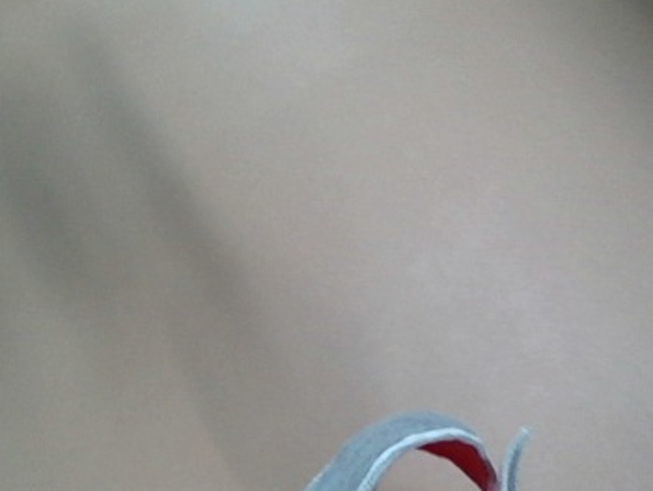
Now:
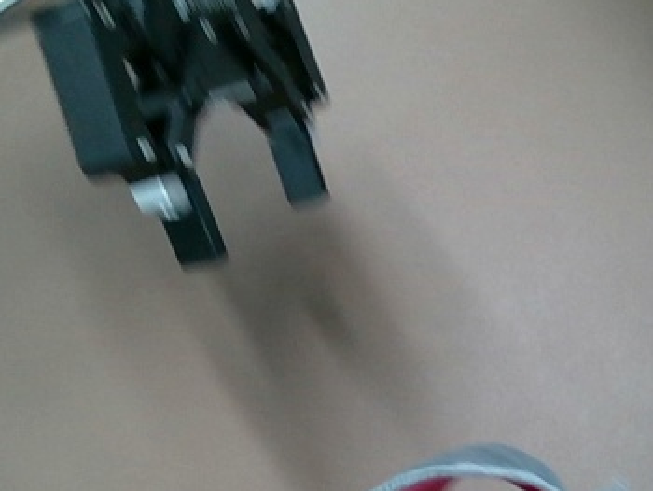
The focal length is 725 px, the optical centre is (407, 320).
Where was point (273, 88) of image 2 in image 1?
moved
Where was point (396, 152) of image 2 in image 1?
[319, 114]
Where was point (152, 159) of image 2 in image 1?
moved
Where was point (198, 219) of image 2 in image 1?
moved
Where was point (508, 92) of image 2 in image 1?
[431, 55]
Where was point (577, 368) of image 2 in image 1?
[489, 328]
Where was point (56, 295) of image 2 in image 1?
out of view
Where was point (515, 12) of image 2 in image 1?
out of view
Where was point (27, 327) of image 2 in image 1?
out of view
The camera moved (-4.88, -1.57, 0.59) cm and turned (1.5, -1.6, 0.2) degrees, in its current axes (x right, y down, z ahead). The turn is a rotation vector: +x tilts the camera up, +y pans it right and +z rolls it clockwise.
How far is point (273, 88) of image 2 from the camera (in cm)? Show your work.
Match in image 1: it moved, so can't triangulate
Depth ≈ 39.6 cm
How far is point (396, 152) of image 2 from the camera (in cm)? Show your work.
Match in image 1: (319, 114)
Lens distortion: small
Corrected for the turn = (319, 114) rotated by (-1.5, 1.6, -0.2) degrees = (339, 135)
Shift in x = 339 - 396 = -57 px
Pixels from centre = 339 - 407 = -68 px
Depth = (focal length × move right - pixels from centre × move ahead) / shift = (725 × (-4.88) - (-68) × 0.59) / (-57) = (-3538 - (-40.12)) / (-57) = -3497.88 / (-57) = 61.4 cm
